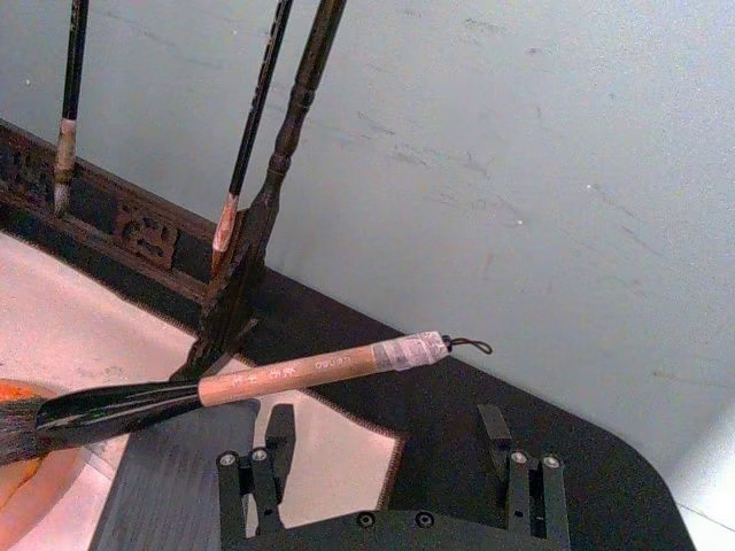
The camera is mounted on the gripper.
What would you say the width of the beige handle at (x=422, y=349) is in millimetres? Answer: 13 millimeters
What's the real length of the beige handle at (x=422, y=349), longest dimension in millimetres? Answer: 113 millimeters
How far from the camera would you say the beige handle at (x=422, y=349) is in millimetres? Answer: 202 millimeters
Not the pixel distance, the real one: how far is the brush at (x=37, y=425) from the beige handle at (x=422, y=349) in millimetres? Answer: 170 millimeters
